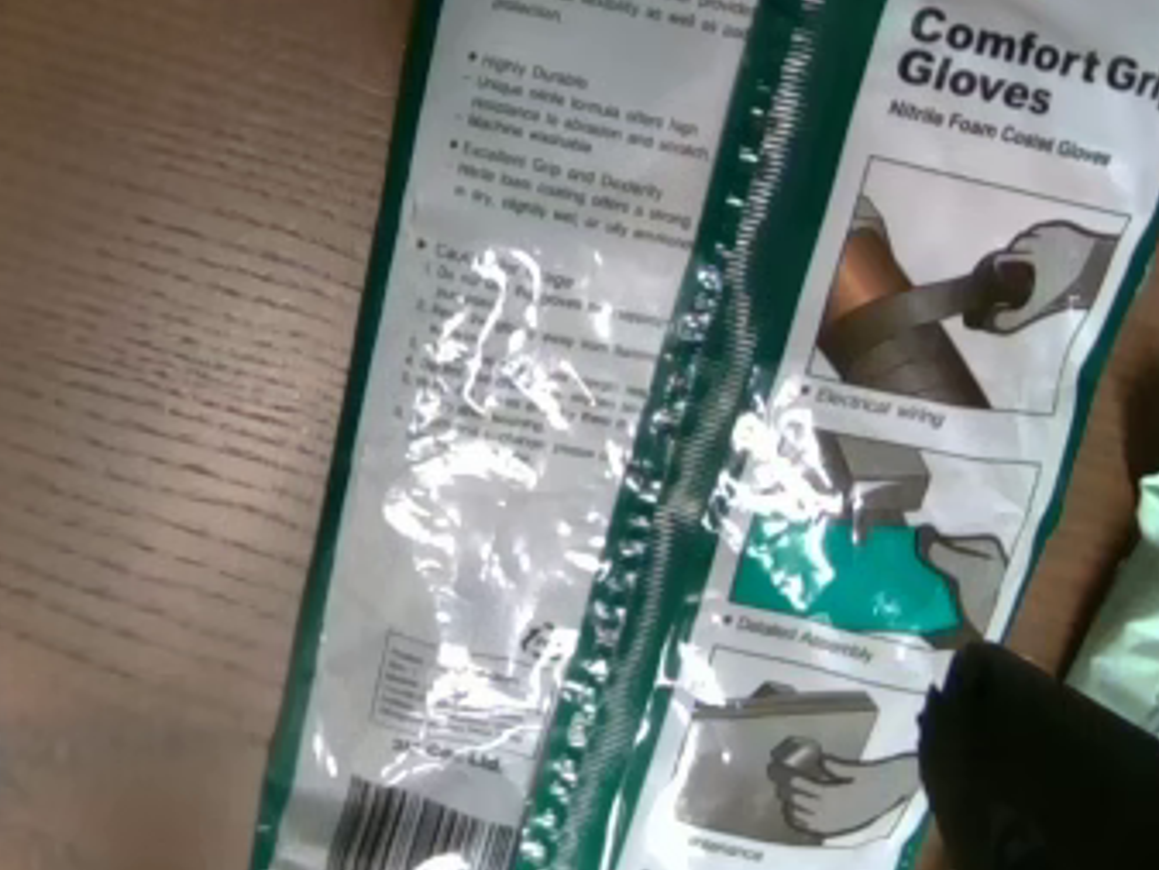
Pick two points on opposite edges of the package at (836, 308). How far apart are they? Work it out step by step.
Real span ≈ 12.9 cm
Endpoints: (382, 220), (1098, 360)
Span in the image = sqrt((1098 - 382)^2 + (360 - 220)^2) = 730 px
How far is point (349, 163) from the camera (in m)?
0.205
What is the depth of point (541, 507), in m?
0.206
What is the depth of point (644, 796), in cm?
21.8
